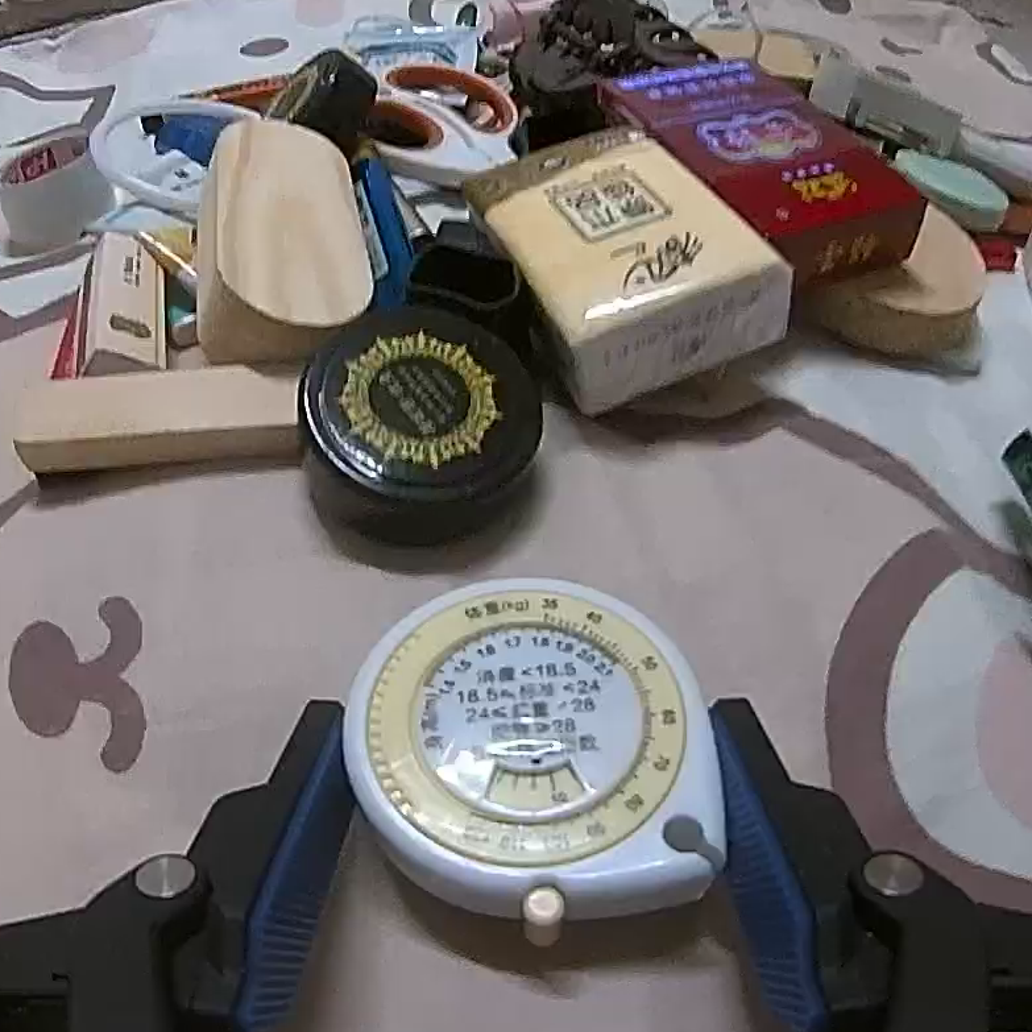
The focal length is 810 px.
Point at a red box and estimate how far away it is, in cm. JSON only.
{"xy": [761, 172], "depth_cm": 18.9}
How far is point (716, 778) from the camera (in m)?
0.104
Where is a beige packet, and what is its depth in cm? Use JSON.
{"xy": [635, 264], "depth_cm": 16.7}
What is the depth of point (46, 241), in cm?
24.4
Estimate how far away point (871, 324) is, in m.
0.200
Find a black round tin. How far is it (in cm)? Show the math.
Pixel: (418, 422)
Edge pixels: (299, 425), (543, 425)
Size in pixels = 543 - 299 = 244 px
Real size ≈ 4.8 cm
Depth = focal length × real size / size in pixels = 810 × 4.8 / 244 = 15.9 cm
